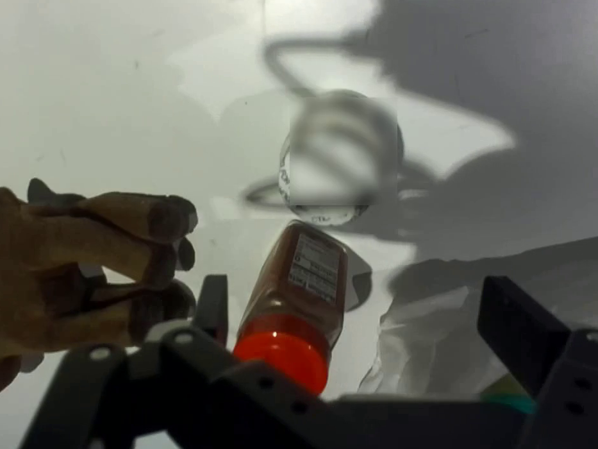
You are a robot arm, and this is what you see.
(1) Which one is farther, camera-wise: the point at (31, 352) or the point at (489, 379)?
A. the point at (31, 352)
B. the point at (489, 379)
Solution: A
